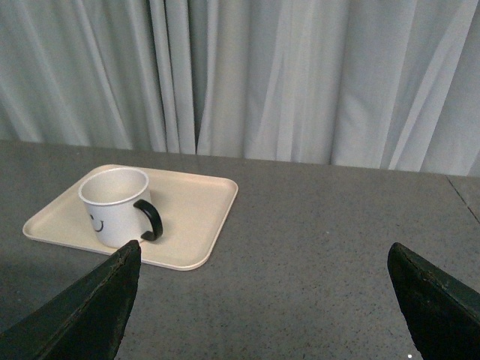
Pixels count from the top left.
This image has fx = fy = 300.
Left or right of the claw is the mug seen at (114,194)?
Left.
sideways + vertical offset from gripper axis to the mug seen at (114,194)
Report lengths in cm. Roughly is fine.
Left: 20 cm, then down: 17 cm.
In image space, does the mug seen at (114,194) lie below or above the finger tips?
Above.
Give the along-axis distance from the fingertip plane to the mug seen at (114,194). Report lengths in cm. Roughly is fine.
31 cm.
